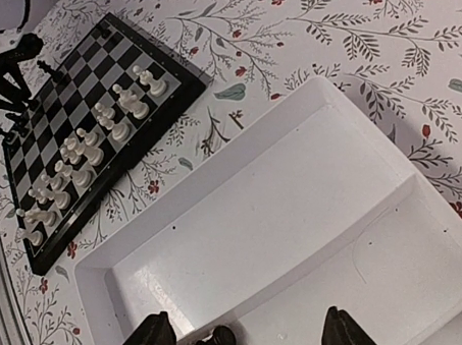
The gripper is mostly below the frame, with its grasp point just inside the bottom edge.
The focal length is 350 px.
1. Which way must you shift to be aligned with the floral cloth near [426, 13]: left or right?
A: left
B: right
B
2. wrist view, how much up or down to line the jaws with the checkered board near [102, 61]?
1.3 cm up
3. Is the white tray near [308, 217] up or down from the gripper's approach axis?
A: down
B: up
A
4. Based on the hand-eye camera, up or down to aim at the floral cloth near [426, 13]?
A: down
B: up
B
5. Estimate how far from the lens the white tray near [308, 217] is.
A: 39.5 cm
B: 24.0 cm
B
